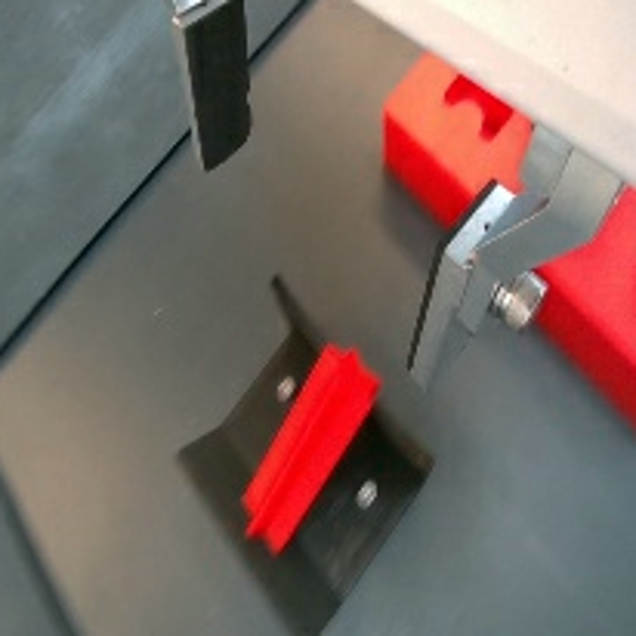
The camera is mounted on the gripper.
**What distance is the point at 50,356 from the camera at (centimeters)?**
Around 37.6 centimeters

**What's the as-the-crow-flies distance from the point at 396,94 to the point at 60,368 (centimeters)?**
Around 30.0 centimeters

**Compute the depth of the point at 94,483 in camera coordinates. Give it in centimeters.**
Around 34.4 centimeters

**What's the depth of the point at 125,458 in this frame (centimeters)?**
Around 34.6 centimeters

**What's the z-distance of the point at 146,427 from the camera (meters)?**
Around 0.349 meters

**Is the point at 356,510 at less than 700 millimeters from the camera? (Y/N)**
Y

